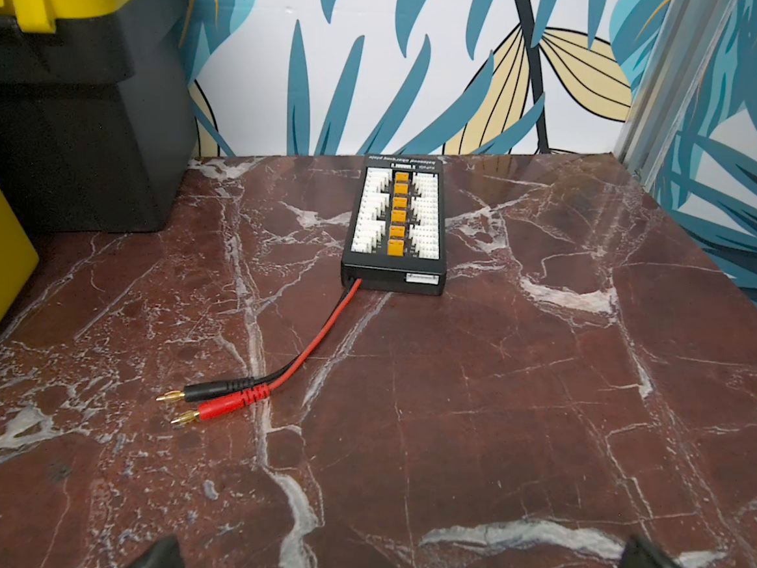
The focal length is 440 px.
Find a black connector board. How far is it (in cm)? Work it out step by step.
Pixel: (394, 243)
Edges: (350, 219), (444, 227)
Span in pixels = √((444 − 350)² + (227 − 219)²) = 94 px
True span ≈ 6.7 cm
Depth = focal length × true span / span in pixels = 440 × 6.7 / 94 = 31.4 cm
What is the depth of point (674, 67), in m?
0.408
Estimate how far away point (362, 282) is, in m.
0.285
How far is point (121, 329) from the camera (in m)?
0.255
